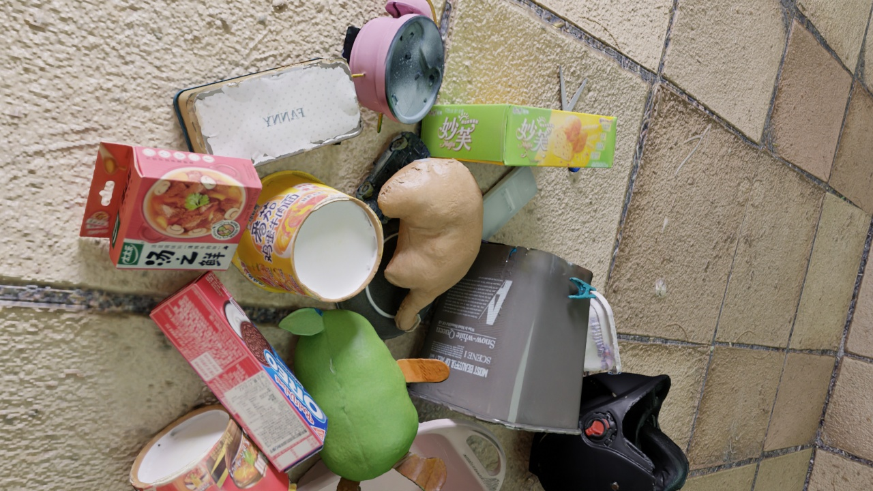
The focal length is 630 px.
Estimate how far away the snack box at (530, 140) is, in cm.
80.0
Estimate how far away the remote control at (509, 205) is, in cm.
90.1
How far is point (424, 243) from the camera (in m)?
0.72
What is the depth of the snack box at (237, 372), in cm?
62.1
